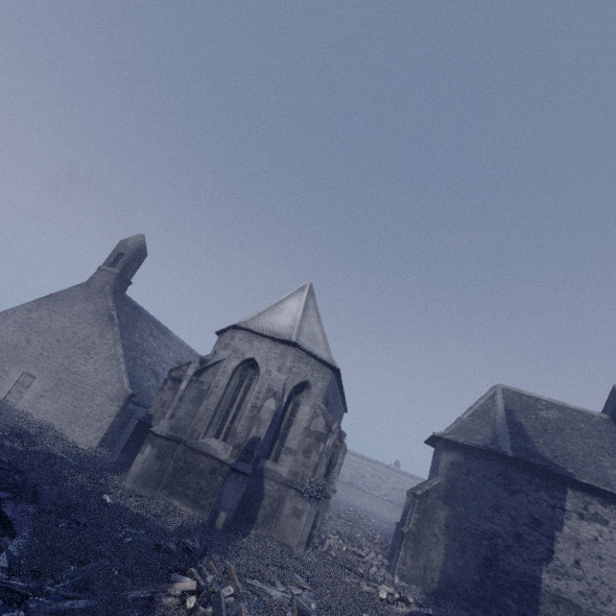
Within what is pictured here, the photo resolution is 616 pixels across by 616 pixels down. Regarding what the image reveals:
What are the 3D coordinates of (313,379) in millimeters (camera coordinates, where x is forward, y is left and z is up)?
(14961, -260, -3296)

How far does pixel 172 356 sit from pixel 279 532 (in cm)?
1831

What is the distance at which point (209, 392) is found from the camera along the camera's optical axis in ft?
45.6

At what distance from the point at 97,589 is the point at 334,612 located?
5.57 metres

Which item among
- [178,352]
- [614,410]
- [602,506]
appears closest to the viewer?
[602,506]

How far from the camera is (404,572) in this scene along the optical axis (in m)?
15.5

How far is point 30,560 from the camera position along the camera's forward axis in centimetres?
551

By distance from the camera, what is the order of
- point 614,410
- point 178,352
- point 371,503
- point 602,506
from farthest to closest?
point 371,503
point 178,352
point 614,410
point 602,506

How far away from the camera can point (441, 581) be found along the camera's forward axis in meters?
14.8

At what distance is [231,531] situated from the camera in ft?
38.2

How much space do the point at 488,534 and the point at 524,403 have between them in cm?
781

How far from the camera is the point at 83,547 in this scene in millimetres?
6363

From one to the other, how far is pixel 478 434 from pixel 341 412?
8.81m

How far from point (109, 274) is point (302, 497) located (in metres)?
18.7

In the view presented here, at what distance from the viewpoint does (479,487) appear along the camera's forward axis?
51.8ft

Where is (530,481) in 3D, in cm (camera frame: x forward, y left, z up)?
(1506, -1031, -811)

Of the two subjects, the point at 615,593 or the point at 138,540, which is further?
the point at 615,593

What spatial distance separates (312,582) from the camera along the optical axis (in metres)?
10.2

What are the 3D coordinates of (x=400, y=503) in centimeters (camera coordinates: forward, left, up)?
(5862, -1656, -3538)

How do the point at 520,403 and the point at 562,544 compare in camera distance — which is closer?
the point at 562,544

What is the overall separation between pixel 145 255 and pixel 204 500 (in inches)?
709

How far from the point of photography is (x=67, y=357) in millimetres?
19674
